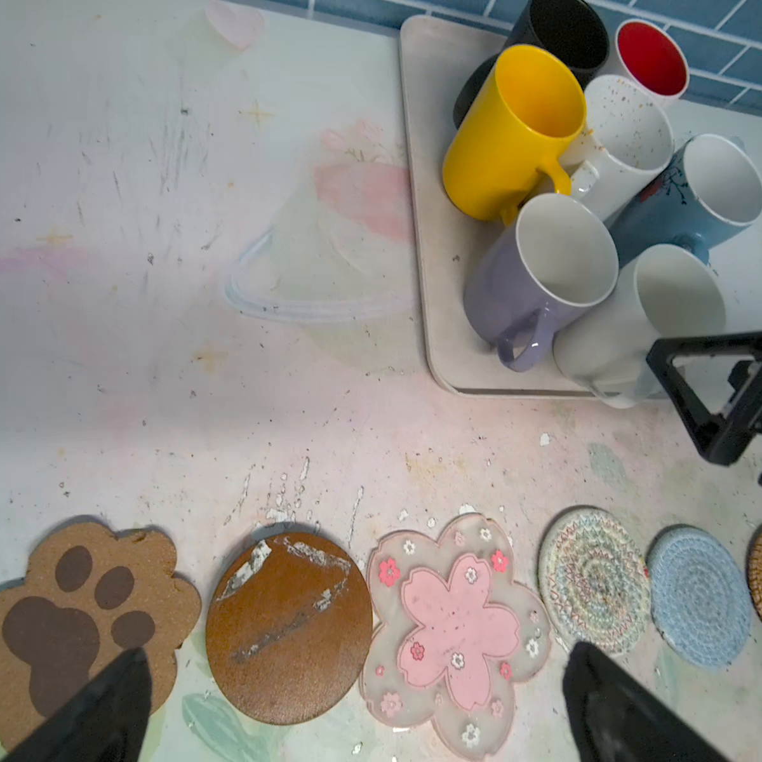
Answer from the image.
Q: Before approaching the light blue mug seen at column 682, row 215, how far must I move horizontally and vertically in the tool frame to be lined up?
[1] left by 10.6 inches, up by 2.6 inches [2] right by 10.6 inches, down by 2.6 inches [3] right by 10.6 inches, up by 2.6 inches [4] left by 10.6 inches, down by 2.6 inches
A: 3
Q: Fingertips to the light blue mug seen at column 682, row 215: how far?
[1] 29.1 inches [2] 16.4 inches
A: 2
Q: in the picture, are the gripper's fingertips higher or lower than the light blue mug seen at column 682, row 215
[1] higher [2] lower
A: 2
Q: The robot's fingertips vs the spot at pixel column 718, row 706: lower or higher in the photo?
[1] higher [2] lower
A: 1
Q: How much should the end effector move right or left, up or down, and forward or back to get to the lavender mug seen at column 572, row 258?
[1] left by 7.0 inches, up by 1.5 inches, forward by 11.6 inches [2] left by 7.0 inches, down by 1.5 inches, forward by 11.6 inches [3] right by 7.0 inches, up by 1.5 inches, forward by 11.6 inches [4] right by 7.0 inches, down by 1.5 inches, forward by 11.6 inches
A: 3
